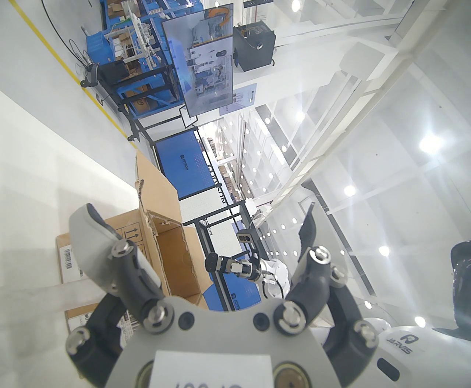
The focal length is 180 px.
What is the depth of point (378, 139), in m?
4.109
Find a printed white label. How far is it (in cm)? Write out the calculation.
Pixel: (71, 271)
Opposite edges: (67, 245), (75, 280)
Apparent span = √((75 - 67)² + (280 - 245)²) = 36 px
Real span ≈ 6.0 cm
Depth = focal length · real span / apparent span = 180 · 6.0 / 36 = 30.0 cm
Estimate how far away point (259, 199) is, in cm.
634.6
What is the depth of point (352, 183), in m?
4.843
